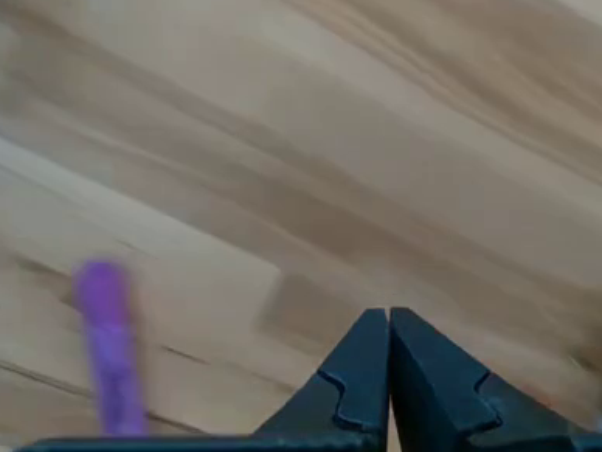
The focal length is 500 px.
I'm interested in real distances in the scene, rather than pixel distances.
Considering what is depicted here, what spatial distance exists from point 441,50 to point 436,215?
7.5 cm

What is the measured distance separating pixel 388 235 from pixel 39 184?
15.8 cm

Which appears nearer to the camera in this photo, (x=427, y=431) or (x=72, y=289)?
(x=427, y=431)

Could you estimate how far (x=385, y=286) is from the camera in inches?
9.39

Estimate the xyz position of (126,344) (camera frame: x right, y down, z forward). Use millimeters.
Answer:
(-77, 53, 229)

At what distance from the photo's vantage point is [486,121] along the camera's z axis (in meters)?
0.230

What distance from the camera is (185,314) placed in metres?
0.239

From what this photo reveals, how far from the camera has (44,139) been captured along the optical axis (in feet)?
0.754

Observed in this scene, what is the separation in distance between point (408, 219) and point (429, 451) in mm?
171

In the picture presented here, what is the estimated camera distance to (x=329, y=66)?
0.744 ft

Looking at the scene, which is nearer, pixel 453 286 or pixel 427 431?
pixel 427 431

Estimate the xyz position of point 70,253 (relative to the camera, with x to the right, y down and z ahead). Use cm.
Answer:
(-10.3, 1.3, 23.5)

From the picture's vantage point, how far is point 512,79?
22.8cm

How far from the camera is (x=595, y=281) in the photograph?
0.785 feet

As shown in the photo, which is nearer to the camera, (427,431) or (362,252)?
(427,431)

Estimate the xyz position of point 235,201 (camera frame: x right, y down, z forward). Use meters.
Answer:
(-0.029, -0.011, 0.233)

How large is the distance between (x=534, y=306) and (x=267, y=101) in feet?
0.533

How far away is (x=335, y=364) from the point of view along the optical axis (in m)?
0.076

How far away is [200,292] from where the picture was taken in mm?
238

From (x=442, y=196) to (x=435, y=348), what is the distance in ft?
0.533

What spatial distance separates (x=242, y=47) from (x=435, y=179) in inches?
4.13
